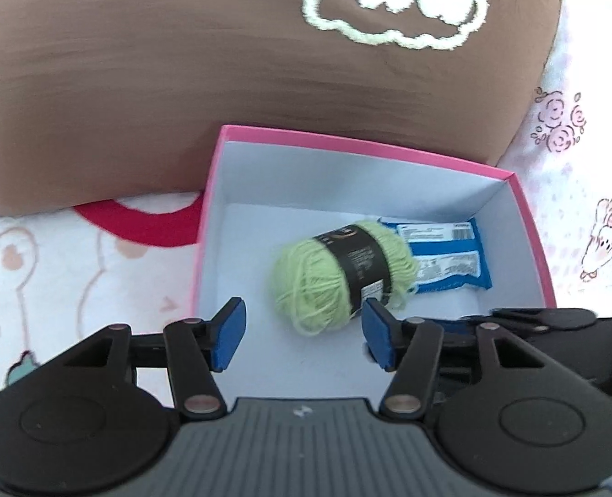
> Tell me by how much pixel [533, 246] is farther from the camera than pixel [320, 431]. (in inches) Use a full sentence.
Depth-wise, pixel [533, 246] exceeds pixel [320, 431] by 8.4 in.
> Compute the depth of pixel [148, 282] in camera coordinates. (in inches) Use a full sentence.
Measured from the camera, pixel [148, 282] is 11.4 in away.
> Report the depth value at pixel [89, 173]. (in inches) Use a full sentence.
The distance between the lens and pixel [89, 173] is 10.5 in.
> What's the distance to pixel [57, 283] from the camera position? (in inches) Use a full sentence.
Along the camera's viewing axis, pixel [57, 283] is 10.4 in out.
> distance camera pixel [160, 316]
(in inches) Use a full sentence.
In this image, the depth of pixel [160, 316] is roughly 11.0 in.
